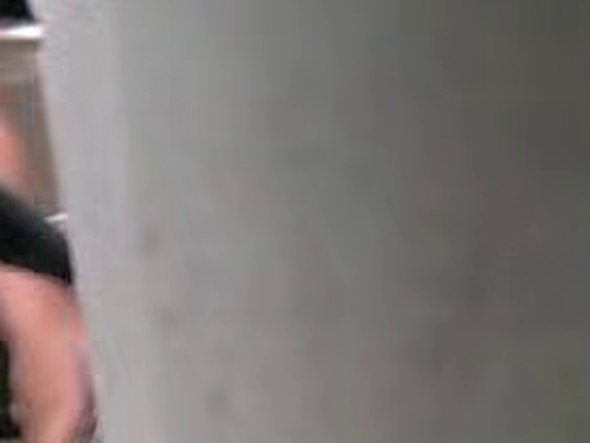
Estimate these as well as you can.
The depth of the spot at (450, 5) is 4.5 cm.
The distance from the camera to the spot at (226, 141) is 5.0 cm.
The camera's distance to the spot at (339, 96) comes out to 4.8 cm.
